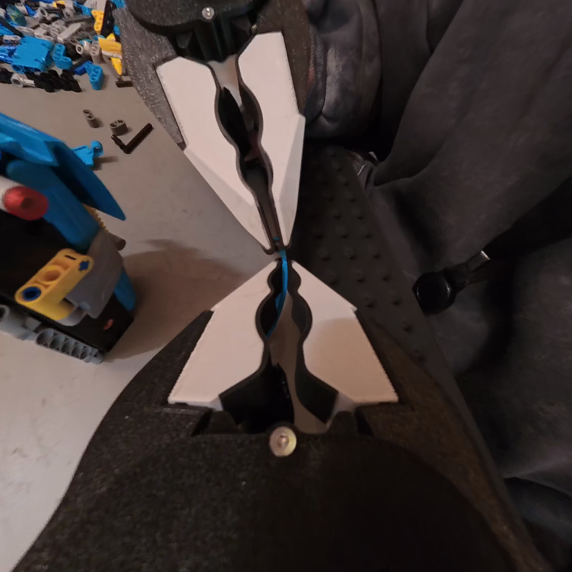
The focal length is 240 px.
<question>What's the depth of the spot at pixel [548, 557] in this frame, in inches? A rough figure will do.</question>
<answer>5 in</answer>
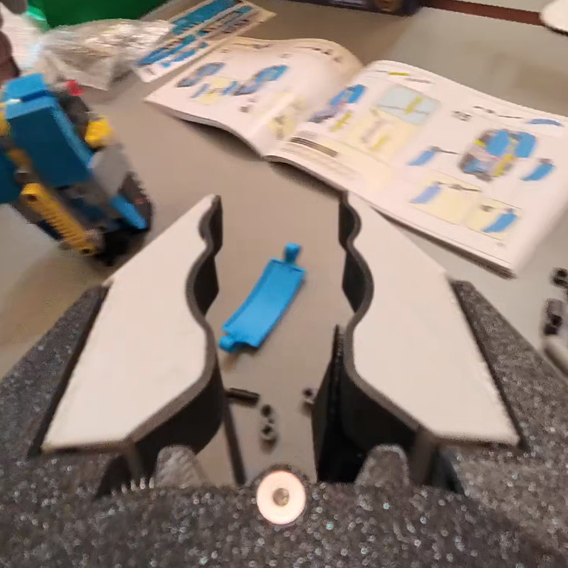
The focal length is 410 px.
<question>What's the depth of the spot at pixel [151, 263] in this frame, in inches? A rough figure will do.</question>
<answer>4 in</answer>
